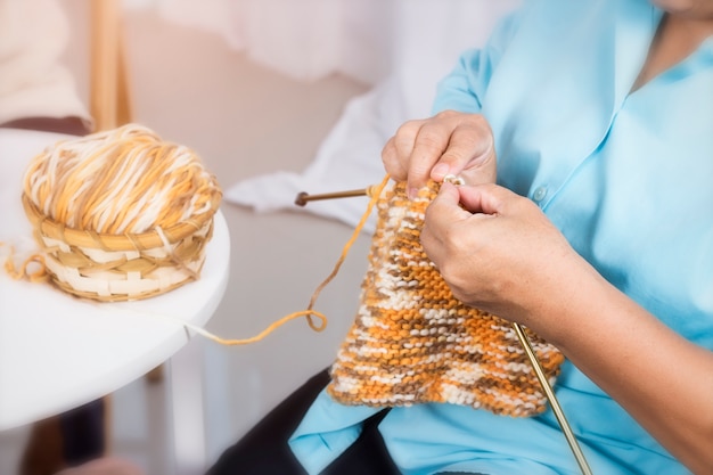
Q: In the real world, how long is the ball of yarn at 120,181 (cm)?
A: about 19.2 cm
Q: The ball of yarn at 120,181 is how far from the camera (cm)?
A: about 108.4 cm
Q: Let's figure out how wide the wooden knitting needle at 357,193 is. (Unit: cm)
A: about 0.7 cm
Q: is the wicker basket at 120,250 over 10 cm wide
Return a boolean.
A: true
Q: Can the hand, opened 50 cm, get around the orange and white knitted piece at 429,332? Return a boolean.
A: true
